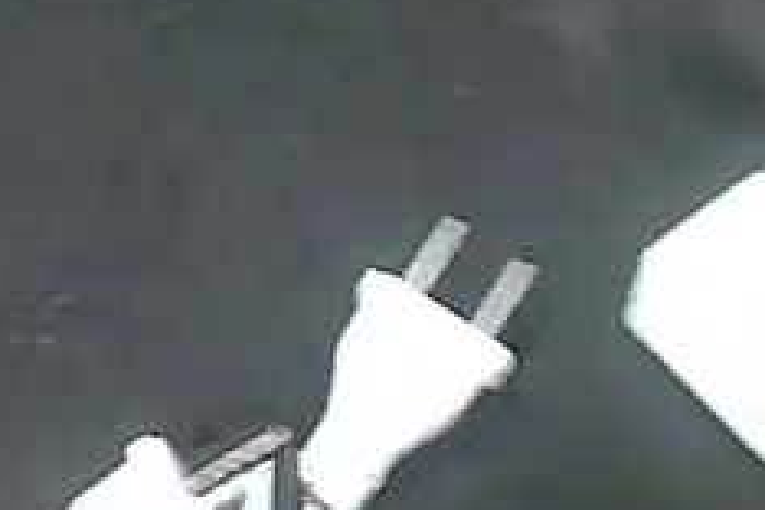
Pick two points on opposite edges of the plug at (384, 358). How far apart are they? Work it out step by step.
Real size ≈ 2.2 cm
Edge pixels: (348, 320), (449, 426)
Size in the image = sqrt((449 - 348)^2 + (426 - 320)^2) = 146 px
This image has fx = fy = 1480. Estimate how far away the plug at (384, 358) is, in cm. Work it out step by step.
Distance from the camera = focal length * real size / size in the image = 1480 * 2.2 / 146 = 22.3 cm
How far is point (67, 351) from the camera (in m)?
0.23
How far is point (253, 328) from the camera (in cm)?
23.5
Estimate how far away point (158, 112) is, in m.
0.25
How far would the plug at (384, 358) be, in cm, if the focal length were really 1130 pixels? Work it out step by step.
Distance from the camera = focal length * real size / size in the image = 1130 * 2.2 / 146 = 17.0 cm
